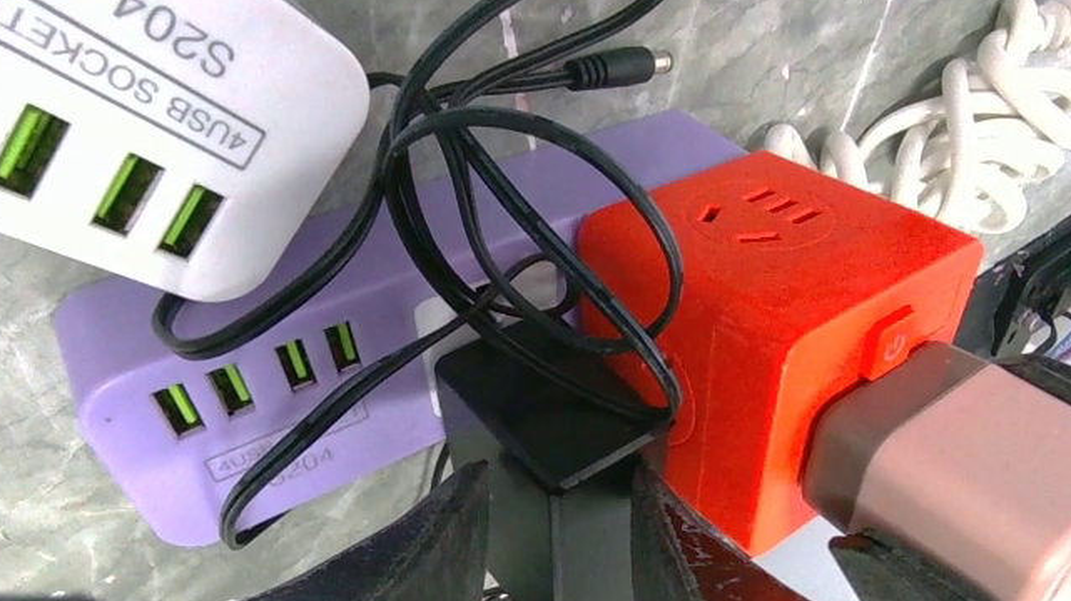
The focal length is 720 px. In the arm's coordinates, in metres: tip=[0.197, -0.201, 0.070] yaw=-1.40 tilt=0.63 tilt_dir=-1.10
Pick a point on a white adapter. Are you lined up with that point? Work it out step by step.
White adapter: pixel (124, 124)
Where the gripper would land, going straight down: (558, 479)
Error right in the image ~ -0.050 m
Error up in the image ~ 0.074 m
Image right, in the arm's axes = (cos(yaw), sin(yaw)) = (cos(-1.40), sin(-1.40)) = (0.170, -0.985)
Image up, in the arm's axes = (-sin(yaw), cos(yaw)) = (0.985, 0.170)
Move = error right * image right + error up * image up = -0.050 * (0.170, -0.985) + 0.074 * (0.985, 0.170) = (0.064, 0.062) m
Target = tip + move = (0.197, -0.201) + (0.064, 0.062) = (0.261, -0.139) m
Distance to move = sqrt(0.064**2 + 0.062**2) = 0.089 m
Lined up (within 0.02 m)? 0.089 >= 0.02, so no
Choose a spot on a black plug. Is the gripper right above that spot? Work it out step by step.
Black plug: pixel (627, 65)
Where the gripper would land, going straight down: (558, 479)
Error right in the image ~ 0.055 m
Error up in the image ~ 0.060 m
Image right, in the arm's axes = (cos(yaw), sin(yaw)) = (cos(-1.40), sin(-1.40)) = (0.170, -0.985)
Image up, in the arm's axes = (-sin(yaw), cos(yaw)) = (0.985, 0.170)
Move = error right * image right + error up * image up = 0.055 * (0.170, -0.985) + 0.060 * (0.985, 0.170) = (0.068, -0.044) m
Target = tip + move = (0.197, -0.201) + (0.068, -0.044) = (0.265, -0.245) m
Distance to move = sqrt(0.068**2 + (-0.044)**2) = 0.081 m
Lined up (within 0.02 m)? 0.081 >= 0.02, so no
